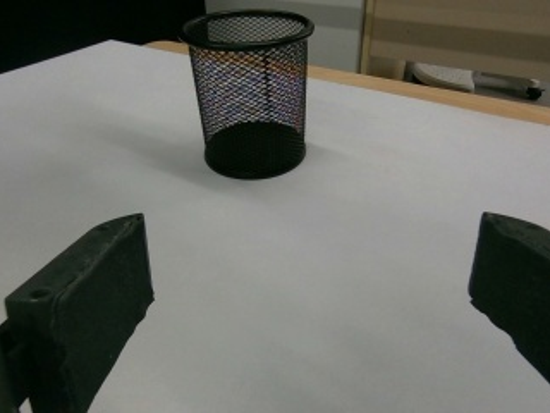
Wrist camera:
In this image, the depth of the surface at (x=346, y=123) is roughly 349 mm.
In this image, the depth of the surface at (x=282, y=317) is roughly 186 mm.
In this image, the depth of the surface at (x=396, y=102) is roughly 381 mm.
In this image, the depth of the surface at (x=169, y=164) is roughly 301 mm.
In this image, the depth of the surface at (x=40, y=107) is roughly 398 mm.
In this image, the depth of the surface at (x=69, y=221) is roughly 249 mm.
